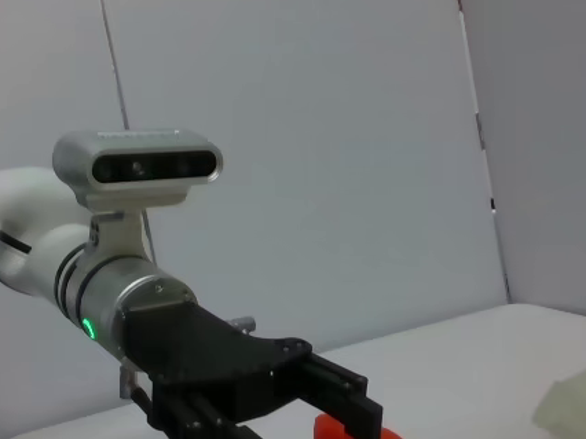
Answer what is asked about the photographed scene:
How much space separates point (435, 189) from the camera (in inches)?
37.91

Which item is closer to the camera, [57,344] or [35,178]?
[35,178]

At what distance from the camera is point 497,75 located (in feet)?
3.041

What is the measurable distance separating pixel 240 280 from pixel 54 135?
24.8 cm

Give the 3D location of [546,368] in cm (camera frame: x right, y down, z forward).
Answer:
(22.2, 13.0, 74.7)

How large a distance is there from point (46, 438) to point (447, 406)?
1.244ft

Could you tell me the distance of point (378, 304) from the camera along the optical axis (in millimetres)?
955

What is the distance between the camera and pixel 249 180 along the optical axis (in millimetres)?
897

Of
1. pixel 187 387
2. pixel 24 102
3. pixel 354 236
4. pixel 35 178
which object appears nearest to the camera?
pixel 187 387

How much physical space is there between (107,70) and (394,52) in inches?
12.45

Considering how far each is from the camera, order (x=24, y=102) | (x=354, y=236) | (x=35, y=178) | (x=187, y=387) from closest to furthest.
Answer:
(x=187, y=387)
(x=35, y=178)
(x=24, y=102)
(x=354, y=236)

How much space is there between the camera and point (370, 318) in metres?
0.953

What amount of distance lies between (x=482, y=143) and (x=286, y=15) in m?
0.274

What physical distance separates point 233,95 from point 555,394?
487mm

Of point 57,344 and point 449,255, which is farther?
point 449,255

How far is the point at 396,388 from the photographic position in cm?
76.0

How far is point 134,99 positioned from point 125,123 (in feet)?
0.084

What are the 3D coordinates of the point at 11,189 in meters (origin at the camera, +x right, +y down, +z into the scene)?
(-0.192, -0.021, 0.563)

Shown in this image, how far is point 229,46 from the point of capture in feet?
2.874

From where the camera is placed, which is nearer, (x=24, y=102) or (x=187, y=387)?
(x=187, y=387)

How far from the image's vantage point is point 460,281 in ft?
3.226

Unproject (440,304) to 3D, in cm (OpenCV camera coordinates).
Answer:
(17.2, 9.9, 97.9)

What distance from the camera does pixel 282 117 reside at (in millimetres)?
901
